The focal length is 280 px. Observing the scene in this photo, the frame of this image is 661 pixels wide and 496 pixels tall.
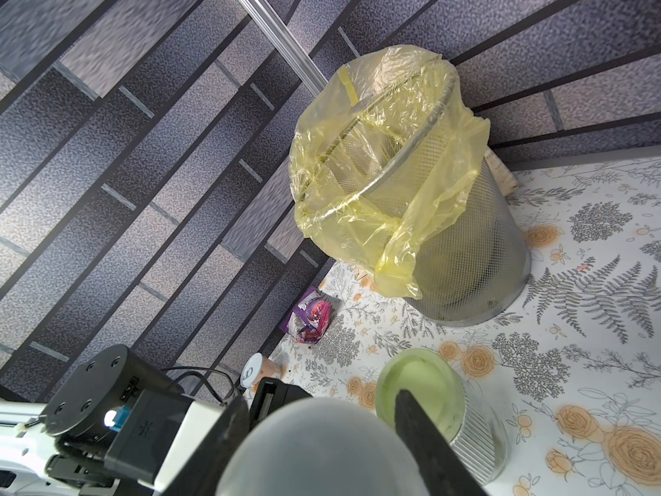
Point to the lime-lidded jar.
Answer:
(419, 393)

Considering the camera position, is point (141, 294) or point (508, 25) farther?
point (141, 294)

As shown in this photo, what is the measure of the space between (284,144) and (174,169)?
0.887 ft

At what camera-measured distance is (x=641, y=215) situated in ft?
1.144

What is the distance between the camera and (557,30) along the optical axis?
38.0cm

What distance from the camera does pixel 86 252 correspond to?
552 millimetres

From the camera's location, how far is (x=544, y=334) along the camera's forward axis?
342 mm

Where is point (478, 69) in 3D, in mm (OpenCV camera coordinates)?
(246, -278, 478)

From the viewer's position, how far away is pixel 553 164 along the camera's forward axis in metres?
0.496

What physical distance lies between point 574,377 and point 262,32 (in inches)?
32.28

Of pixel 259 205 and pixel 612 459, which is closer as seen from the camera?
pixel 612 459

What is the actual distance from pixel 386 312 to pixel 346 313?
10.7 centimetres

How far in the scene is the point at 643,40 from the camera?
0.341 m

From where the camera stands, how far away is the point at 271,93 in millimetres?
688

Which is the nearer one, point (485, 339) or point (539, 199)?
point (485, 339)

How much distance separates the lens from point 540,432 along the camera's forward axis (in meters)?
0.293

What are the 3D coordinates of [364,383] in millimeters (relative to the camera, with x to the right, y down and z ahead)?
(57, 216, 475)

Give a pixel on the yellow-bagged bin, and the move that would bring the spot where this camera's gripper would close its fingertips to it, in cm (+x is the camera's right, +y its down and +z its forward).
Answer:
(493, 257), offset (20.4, -4.0, 25.8)

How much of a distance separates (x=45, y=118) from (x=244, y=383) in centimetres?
62.5
